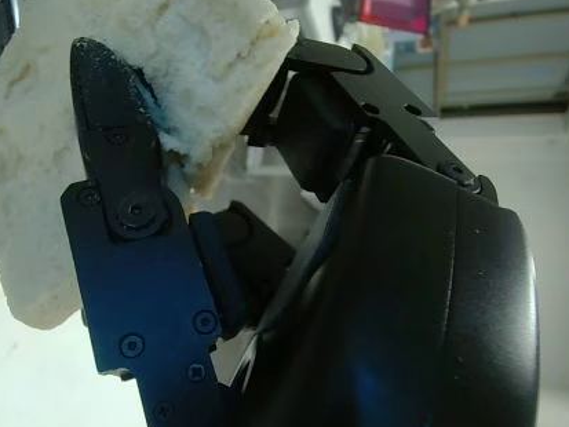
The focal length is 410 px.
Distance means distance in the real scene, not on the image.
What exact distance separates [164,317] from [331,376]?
3.1cm

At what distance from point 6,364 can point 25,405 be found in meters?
0.055

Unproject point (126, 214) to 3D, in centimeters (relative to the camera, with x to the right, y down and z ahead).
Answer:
(-2.9, 0.0, 7.4)

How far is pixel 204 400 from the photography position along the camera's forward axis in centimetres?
6.6

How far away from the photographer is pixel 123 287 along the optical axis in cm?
7.0

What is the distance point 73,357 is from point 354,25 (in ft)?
4.538

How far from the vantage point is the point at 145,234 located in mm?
73

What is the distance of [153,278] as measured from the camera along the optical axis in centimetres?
7.2

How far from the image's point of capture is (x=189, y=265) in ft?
0.242

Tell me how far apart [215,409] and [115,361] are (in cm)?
1.9

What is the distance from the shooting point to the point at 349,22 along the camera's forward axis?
141.1 centimetres

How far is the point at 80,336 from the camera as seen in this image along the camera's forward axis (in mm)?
425

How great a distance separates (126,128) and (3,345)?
0.353 m

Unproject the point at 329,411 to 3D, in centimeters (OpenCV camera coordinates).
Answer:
(0.6, 2.6, 5.4)

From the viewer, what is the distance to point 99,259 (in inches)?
2.79

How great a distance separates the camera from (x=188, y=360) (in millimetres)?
68

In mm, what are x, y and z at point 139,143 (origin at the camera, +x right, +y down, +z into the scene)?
(-29, -14, 81)

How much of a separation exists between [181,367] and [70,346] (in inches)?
16.59
